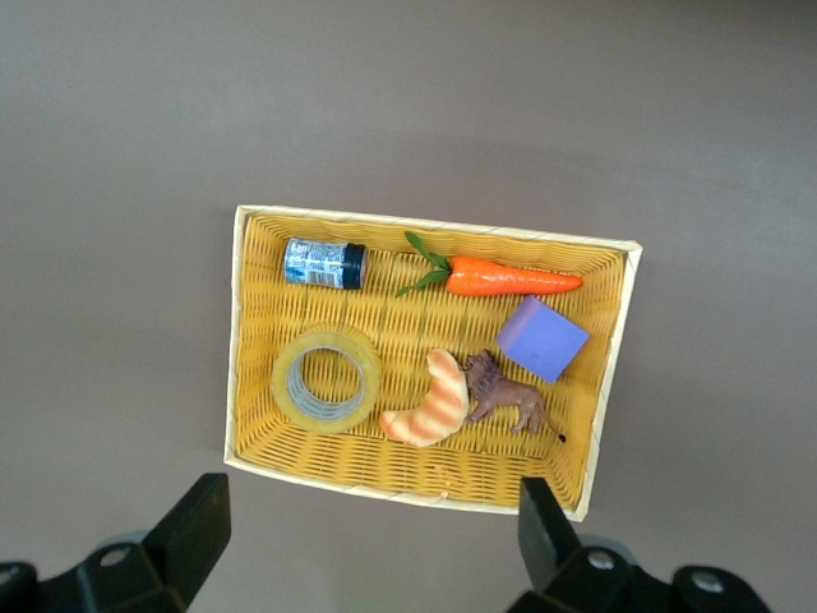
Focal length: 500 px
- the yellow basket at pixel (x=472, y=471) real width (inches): 15
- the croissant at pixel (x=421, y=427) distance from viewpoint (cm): 53
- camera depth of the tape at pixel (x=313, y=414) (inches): 21
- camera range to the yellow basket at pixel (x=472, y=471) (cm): 55
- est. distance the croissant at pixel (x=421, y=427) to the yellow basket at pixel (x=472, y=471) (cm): 8
